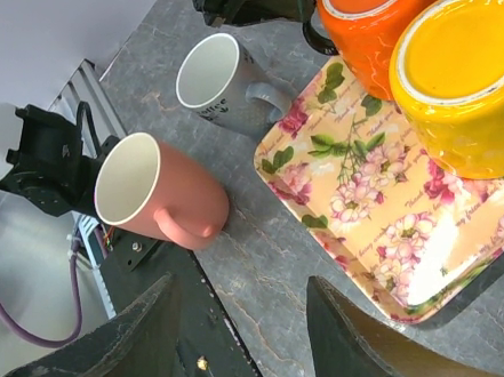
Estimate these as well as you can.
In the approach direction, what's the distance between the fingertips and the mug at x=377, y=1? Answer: 8.0 in from the fingertips.
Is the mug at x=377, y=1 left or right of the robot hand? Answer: Right, judging by the image.
